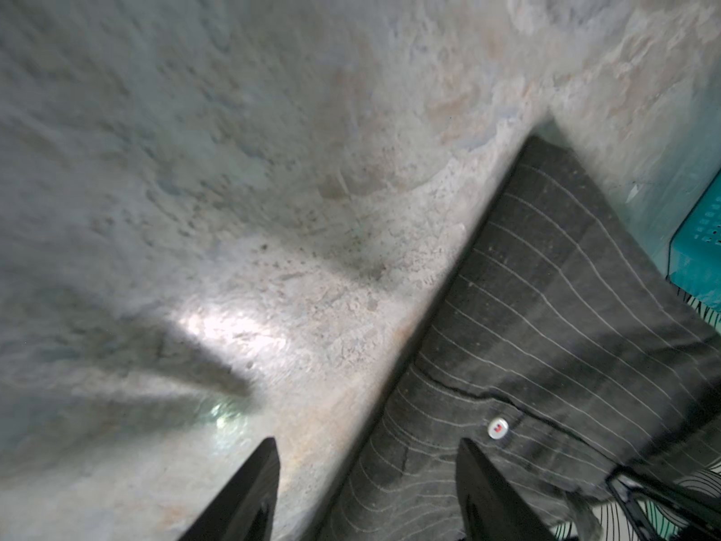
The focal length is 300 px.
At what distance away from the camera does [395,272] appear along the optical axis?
0.112m

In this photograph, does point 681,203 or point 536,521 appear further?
point 681,203

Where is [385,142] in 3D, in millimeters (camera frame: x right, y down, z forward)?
(7, -34, 86)

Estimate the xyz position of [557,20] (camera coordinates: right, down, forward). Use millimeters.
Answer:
(67, -80, 103)

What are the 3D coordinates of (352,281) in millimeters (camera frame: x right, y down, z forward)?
(-3, 3, 102)

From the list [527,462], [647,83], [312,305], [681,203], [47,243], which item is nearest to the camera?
[47,243]

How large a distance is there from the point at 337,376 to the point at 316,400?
1.2cm

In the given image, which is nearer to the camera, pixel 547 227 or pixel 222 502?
pixel 222 502

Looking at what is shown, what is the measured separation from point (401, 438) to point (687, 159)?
0.365 metres

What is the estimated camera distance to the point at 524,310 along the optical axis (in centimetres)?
13.9

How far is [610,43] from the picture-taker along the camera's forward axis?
0.417 ft

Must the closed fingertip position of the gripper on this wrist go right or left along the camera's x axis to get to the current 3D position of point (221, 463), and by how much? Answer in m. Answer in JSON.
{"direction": "left", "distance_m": 0.049}

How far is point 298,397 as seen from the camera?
0.111 meters

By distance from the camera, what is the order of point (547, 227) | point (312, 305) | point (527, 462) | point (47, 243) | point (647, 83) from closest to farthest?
1. point (47, 243)
2. point (312, 305)
3. point (547, 227)
4. point (647, 83)
5. point (527, 462)

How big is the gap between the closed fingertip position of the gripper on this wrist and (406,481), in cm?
7.7

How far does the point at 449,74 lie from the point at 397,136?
0.023 metres

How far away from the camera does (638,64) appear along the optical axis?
0.149 metres

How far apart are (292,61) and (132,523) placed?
12.9cm

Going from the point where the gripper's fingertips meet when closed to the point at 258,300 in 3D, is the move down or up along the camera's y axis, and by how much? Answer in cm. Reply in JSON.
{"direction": "up", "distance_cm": 4.5}

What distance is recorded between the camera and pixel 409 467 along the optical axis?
0.147m

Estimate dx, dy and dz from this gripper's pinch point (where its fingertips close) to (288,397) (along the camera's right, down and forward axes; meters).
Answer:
(-0.027, -0.010, 0.015)

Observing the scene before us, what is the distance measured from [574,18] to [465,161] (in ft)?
0.202

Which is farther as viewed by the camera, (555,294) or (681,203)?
(681,203)

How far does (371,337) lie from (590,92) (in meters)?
0.141

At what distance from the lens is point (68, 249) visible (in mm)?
57

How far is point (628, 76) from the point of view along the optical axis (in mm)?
149

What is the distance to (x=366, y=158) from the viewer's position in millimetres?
85
